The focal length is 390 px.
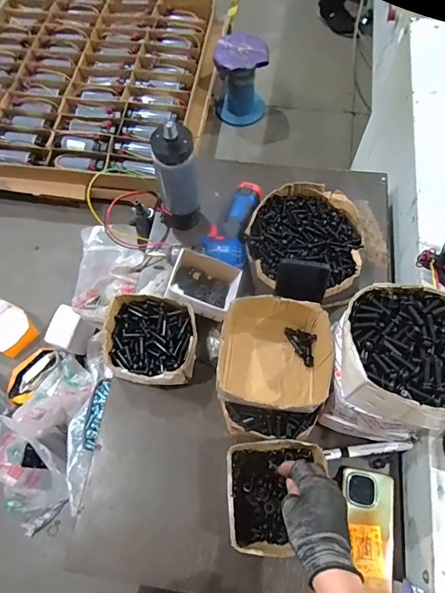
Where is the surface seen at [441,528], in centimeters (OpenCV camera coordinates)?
(29.2, 30.8, 52.0)

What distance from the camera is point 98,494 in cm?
61.7

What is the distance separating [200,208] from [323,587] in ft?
2.200

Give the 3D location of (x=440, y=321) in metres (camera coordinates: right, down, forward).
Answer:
(0.248, 0.029, 0.444)

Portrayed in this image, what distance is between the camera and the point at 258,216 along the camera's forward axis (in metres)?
0.734

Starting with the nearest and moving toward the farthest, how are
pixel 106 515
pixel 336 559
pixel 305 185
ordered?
pixel 336 559 < pixel 106 515 < pixel 305 185

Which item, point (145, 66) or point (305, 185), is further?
point (145, 66)

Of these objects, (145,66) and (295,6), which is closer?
(145,66)

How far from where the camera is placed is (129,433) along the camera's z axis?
2.103 ft

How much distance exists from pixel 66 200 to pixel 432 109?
1.351 m

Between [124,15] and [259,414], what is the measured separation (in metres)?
1.992

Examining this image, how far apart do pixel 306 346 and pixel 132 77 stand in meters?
1.545

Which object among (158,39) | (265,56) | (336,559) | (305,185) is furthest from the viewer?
(158,39)

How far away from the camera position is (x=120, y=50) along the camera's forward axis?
1.710 metres

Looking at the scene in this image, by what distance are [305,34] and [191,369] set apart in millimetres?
2043

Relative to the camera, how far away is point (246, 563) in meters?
0.560

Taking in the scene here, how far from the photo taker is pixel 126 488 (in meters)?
0.622

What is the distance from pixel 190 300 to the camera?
0.662 m

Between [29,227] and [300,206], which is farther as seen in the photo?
[29,227]

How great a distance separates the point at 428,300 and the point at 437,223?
0.339m

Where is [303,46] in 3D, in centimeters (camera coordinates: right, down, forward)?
(41.9, -129.0, 201.5)

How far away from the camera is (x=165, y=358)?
65.9 centimetres

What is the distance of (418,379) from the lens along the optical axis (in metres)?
0.416
